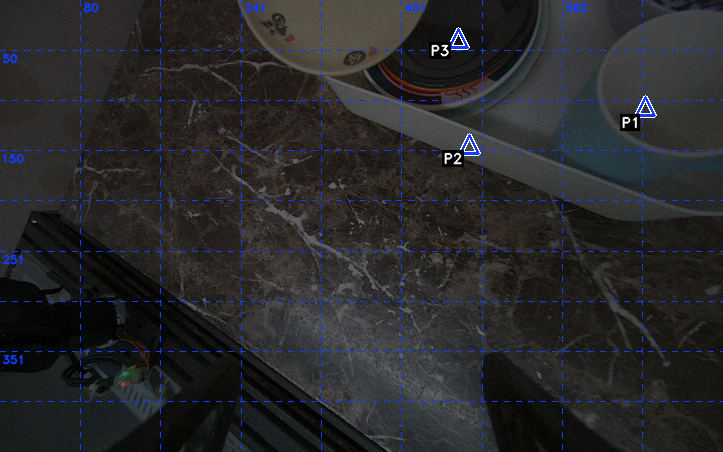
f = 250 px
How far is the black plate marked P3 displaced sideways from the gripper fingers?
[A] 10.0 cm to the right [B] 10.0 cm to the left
A
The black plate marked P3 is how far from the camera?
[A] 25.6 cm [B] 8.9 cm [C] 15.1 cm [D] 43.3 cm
A
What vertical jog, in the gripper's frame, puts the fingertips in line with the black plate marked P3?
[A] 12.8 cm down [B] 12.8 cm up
B
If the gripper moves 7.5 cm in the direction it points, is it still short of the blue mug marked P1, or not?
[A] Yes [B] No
A
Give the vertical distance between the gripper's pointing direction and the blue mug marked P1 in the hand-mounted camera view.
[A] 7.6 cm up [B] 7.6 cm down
A
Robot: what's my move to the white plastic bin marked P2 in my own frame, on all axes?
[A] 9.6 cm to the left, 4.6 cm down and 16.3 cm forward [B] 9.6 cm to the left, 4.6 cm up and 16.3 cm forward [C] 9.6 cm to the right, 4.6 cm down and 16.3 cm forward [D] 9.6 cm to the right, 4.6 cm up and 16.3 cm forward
D
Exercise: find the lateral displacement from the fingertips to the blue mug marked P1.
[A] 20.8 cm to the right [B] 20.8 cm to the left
A
